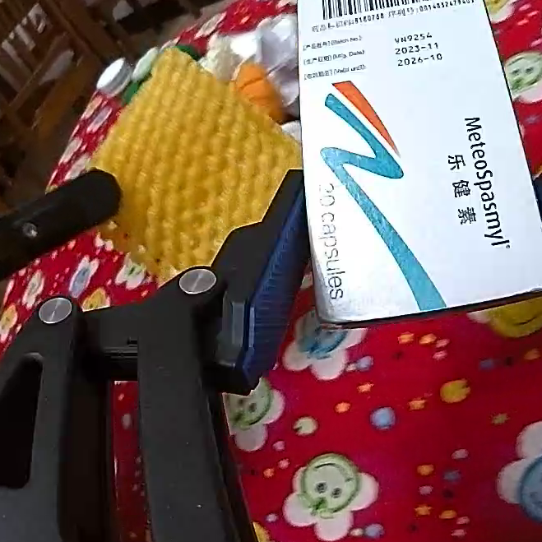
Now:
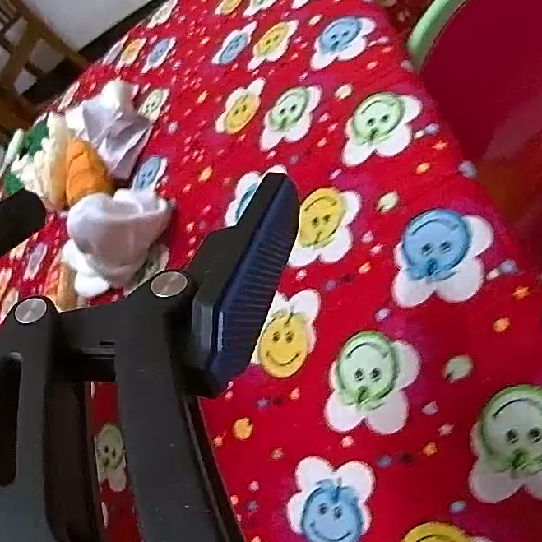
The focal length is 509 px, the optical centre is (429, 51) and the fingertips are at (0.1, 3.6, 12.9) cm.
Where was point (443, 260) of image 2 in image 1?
out of view
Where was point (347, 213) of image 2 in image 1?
out of view
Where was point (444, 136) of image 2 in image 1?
out of view
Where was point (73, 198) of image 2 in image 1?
[244, 124]
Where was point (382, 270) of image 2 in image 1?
out of view
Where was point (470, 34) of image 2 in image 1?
out of view
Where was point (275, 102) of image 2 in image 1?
[506, 62]
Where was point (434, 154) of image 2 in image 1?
out of view
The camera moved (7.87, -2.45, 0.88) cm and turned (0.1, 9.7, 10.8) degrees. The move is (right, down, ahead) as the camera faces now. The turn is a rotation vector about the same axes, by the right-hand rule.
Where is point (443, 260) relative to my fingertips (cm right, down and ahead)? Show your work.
Match in image 1: out of view, so can't triangulate
Depth ≈ 16.5 cm
Right of the camera ≈ 0.5 cm
Down from the camera ≈ 7.2 cm
From the fingertips = (right, down, depth) − fingertips = (0.5, 7.2, 16.5) − (0.1, 3.6, 12.9) = (0.4, 3.6, 3.6) cm
Is that point where the fingertips would close? no
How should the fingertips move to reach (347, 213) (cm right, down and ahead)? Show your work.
Match in image 1: out of view, so can't triangulate
Depth ≈ 19.8 cm
Right of the camera ≈ -3.3 cm
Down from the camera ≈ 6.6 cm
From the fingertips = (right, down, depth) − fingertips = (-3.3, 6.6, 19.8) − (0.1, 3.6, 12.9) = (-3.4, 3.0, 6.9) cm
Is that point where the fingertips would close? no
